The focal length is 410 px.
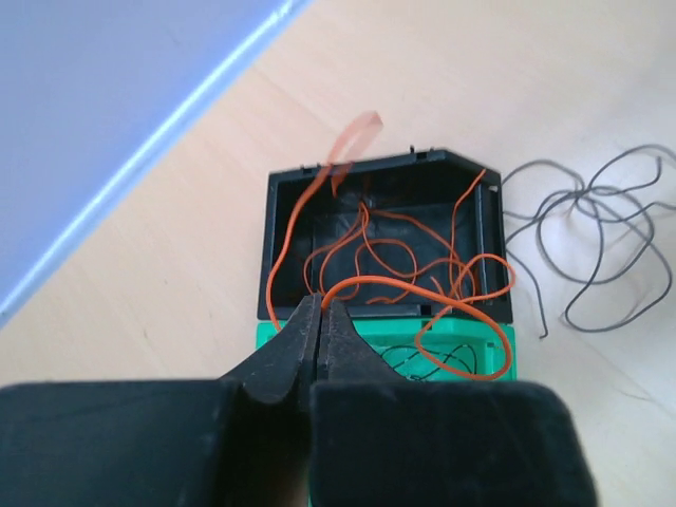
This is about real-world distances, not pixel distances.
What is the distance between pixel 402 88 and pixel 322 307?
1.113 feet

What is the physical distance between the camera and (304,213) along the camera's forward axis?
36.8 cm

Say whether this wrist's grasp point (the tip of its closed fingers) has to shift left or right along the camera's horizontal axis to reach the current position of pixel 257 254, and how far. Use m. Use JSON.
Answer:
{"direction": "left", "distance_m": 0.077}

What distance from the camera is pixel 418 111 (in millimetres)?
395

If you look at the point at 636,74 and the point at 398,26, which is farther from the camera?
the point at 398,26

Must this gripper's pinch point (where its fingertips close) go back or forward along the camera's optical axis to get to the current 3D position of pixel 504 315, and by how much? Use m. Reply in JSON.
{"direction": "forward", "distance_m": 0.142}

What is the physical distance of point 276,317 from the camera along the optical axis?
29.7 centimetres

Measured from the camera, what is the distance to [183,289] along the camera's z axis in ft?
1.398

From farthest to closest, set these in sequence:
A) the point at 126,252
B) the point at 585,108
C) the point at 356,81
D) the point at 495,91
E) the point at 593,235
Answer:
1. the point at 126,252
2. the point at 356,81
3. the point at 495,91
4. the point at 585,108
5. the point at 593,235

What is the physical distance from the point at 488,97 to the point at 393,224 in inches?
5.79

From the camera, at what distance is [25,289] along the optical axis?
0.507 m

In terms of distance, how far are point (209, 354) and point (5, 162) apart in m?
0.284

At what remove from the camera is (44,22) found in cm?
35.7

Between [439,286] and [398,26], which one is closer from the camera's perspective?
[439,286]

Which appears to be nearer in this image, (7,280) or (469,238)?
(469,238)

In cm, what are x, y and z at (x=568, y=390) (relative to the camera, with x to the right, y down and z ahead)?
(16.7, 9.6, 30.0)

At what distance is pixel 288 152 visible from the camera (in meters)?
0.429

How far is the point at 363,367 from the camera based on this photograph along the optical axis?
84 millimetres

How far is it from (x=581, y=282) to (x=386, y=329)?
0.163 m

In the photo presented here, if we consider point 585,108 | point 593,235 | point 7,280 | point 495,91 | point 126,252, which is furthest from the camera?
point 7,280

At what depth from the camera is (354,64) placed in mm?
432

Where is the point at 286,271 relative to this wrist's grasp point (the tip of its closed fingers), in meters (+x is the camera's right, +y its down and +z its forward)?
(-0.038, -0.006, 0.182)

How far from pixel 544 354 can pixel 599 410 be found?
5.1cm

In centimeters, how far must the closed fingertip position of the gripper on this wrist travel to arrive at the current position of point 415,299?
20.3

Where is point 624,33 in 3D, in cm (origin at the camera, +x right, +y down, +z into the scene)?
(24.4, -19.5, 35.2)

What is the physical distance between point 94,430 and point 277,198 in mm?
302

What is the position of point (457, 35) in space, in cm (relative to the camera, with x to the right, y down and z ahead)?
(11.5, -22.0, 40.3)
